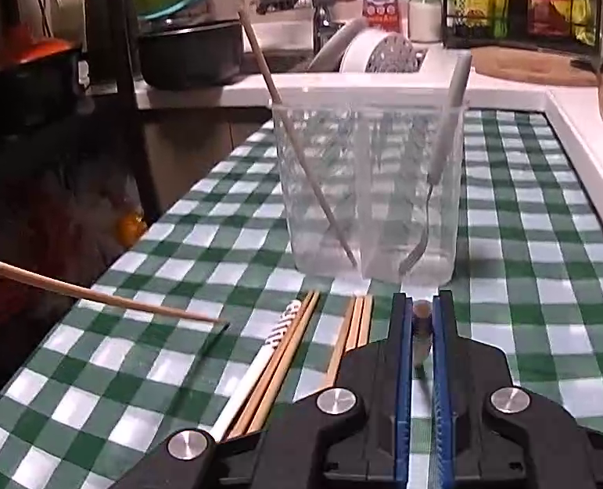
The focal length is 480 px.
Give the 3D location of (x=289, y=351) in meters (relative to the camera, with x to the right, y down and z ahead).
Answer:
(-0.011, 0.078, 0.345)

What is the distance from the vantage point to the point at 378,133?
1.129ft

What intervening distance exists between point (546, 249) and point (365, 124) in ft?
0.710

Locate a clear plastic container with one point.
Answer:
(371, 189)

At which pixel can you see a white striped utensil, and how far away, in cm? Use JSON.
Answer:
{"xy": [265, 360], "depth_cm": 34.0}

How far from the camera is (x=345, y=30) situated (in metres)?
1.002

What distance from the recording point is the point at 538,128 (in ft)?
2.274

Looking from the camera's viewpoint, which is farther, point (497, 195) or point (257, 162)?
point (257, 162)

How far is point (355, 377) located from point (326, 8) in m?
1.252

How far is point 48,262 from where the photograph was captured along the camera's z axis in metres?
0.856

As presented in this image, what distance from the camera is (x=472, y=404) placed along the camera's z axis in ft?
0.266

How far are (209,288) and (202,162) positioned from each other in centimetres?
61.9

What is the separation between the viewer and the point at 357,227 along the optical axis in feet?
1.298

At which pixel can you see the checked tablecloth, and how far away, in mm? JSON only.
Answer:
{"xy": [522, 243], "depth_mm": 426}

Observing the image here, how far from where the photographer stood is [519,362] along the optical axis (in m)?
0.301

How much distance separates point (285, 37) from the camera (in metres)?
1.295

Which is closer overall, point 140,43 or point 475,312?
point 475,312

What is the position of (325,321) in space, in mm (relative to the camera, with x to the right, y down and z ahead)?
(18, 60, 371)

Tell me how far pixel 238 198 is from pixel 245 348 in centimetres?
26.1

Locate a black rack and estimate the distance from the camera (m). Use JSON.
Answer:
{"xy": [116, 8], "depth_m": 0.830}

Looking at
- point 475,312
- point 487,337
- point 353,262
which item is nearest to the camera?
point 487,337
